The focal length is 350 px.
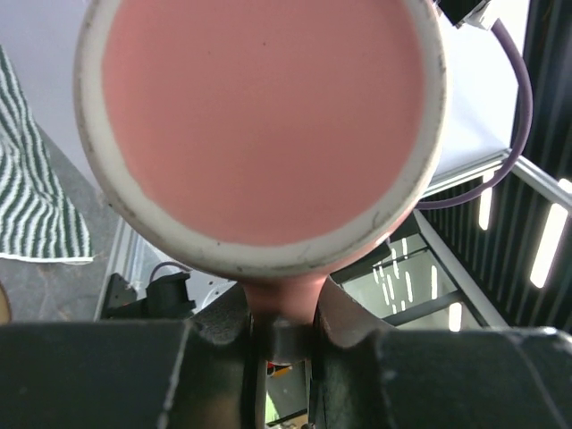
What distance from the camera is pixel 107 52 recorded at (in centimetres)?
6.4

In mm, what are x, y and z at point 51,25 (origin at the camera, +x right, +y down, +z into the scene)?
(-372, -296, 539)

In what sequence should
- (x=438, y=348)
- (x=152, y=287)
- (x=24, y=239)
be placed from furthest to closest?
(x=152, y=287) > (x=24, y=239) > (x=438, y=348)

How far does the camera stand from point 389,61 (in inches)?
2.50

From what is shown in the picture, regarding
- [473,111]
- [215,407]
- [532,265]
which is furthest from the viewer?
[532,265]

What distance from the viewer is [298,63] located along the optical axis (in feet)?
0.209

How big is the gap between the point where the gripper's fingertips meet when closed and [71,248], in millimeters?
479

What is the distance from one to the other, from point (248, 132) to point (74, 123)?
27.96 inches

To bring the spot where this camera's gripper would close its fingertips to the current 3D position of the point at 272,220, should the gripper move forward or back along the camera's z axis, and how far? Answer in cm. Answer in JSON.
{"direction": "back", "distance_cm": 8.8}

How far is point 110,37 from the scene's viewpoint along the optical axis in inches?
2.55

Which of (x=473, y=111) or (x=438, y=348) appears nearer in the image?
(x=438, y=348)

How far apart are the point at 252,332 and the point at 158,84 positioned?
51mm

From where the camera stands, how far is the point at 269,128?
0.063 m

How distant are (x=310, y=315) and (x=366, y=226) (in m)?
0.038

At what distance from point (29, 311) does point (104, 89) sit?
19.14 inches

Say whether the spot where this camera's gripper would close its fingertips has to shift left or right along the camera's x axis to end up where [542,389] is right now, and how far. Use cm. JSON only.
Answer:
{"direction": "right", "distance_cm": 2.4}

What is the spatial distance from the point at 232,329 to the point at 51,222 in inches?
20.85

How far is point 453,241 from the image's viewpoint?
160.96 inches

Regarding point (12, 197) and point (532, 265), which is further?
point (532, 265)

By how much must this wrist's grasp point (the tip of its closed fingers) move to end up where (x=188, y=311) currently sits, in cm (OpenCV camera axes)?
(-15.1, 12.3, 36.8)

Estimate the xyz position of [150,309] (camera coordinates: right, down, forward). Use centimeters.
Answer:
(-21.5, 14.4, 53.4)

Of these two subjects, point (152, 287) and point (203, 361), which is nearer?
point (203, 361)

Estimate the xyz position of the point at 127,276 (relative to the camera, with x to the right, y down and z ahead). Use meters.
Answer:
(-0.314, 0.117, 0.670)

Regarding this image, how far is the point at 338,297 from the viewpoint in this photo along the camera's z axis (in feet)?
0.310

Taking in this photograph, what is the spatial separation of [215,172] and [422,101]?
39 millimetres

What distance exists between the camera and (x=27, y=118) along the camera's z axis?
0.518m

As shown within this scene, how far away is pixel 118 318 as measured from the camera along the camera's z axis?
21.62 inches
